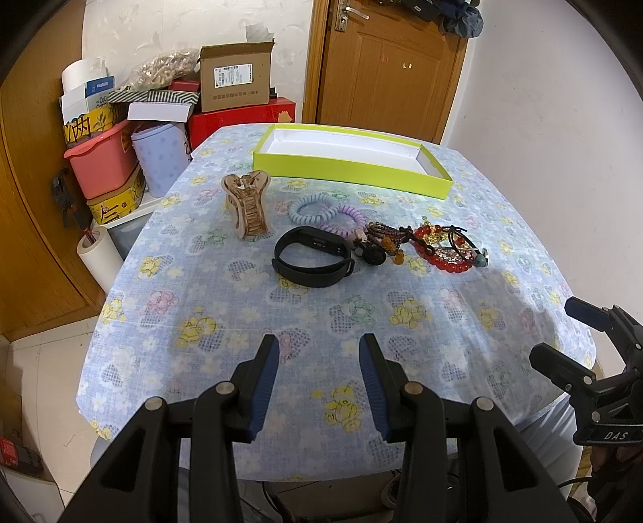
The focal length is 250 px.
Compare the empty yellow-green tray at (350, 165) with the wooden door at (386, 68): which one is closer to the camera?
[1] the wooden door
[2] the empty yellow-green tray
2

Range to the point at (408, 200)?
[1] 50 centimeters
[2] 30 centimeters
2

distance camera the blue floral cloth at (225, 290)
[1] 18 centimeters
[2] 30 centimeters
1

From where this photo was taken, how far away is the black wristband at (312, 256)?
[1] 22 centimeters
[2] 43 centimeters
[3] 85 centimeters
1

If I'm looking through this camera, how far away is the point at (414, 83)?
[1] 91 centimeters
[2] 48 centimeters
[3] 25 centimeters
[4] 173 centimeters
1

